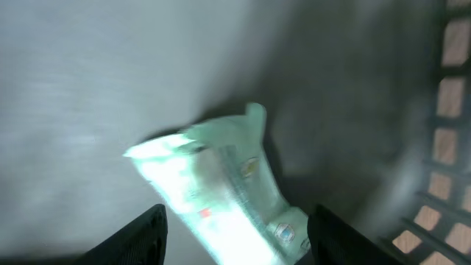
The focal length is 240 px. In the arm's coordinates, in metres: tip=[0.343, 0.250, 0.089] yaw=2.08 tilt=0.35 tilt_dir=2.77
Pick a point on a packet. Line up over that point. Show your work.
Packet: pixel (220, 195)
Spot straight below the gripper: (219, 185)
Gap right in the image: about 0.000 m
Gap up in the image: about -0.006 m
Image right, in the arm's axes = (cos(yaw), sin(yaw)) = (cos(2.08), sin(2.08)) = (-0.487, 0.873)
Image up, in the arm's axes = (-sin(yaw), cos(yaw)) = (-0.873, -0.487)
Move = gap right * image right + gap up * image up = 0.000 * (-0.487, 0.873) + (-0.006) * (-0.873, -0.487) = (0.005, 0.003) m
New position = tip + move = (0.343, 0.250) + (0.005, 0.003) = (0.348, 0.253) m
Distance to move = sqrt(0.005^2 + 0.003^2) = 0.006 m
Lined up before moving (within 0.02 m)? 0.006 < 0.02, so yes
